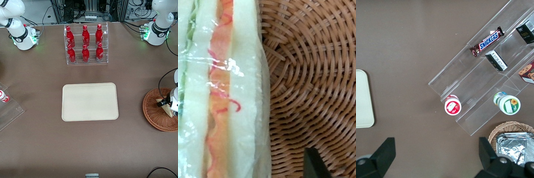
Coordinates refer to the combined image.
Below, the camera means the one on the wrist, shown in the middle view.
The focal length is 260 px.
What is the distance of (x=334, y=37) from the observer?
0.185m

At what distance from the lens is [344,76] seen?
0.639ft

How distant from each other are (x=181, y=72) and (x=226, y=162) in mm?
45

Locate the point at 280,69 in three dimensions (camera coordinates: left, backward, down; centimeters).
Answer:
(-1.0, -19.6, -1.5)

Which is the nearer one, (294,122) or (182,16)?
(182,16)

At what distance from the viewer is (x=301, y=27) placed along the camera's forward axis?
18.5 centimetres

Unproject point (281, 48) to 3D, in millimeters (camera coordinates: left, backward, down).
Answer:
(-10, -191, -31)

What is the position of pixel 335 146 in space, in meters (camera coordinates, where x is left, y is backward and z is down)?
(-0.055, -0.215, 0.046)

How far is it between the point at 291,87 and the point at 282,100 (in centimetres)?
1.3

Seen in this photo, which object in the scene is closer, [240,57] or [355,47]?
[240,57]

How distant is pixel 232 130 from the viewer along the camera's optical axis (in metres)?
0.110

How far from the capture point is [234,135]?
110 millimetres

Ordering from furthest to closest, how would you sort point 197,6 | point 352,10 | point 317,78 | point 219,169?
point 317,78 > point 352,10 > point 197,6 > point 219,169

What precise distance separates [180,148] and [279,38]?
0.112m

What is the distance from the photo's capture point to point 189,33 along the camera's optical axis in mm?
125

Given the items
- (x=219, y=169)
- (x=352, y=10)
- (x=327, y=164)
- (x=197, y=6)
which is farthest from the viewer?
(x=327, y=164)

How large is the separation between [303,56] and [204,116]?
0.350 feet

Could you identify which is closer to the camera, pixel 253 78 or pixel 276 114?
pixel 253 78

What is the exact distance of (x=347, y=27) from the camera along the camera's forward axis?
0.596 feet

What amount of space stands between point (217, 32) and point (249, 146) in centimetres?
5.6

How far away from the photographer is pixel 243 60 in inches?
4.65

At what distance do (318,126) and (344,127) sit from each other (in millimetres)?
20

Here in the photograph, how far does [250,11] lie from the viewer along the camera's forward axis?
0.128 meters
